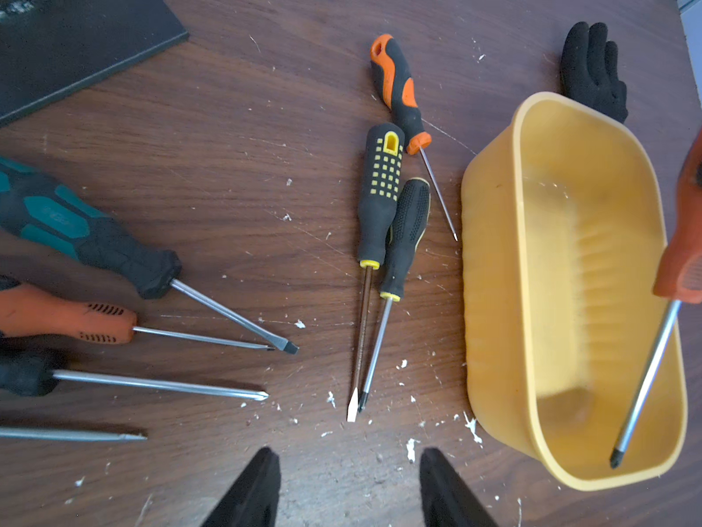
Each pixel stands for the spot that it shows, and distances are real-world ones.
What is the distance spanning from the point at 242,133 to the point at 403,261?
13.5 centimetres

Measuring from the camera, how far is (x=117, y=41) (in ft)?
0.58

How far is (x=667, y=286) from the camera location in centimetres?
17.4

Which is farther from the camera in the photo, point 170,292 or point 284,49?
point 284,49

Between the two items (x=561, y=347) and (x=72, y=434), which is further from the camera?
(x=561, y=347)

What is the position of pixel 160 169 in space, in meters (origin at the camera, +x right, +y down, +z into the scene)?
(-0.113, -0.051, 0.177)

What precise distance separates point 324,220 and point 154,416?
5.82 inches

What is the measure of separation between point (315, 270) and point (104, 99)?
152 mm

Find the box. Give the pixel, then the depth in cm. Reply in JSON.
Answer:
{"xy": [493, 273], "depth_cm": 20.3}

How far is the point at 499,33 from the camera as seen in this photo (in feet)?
1.06

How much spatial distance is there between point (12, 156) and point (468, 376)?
30.4 cm

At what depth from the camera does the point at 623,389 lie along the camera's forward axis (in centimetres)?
24.9

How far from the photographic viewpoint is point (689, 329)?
369 millimetres

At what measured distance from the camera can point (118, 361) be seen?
15.1cm

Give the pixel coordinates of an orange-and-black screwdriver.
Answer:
[694,237]

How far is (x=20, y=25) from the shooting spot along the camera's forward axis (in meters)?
0.16

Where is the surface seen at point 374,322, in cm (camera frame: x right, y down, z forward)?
(1.7, 4.1, 21.0)

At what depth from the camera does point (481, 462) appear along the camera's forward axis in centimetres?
22.1

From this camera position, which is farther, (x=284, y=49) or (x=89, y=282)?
(x=284, y=49)
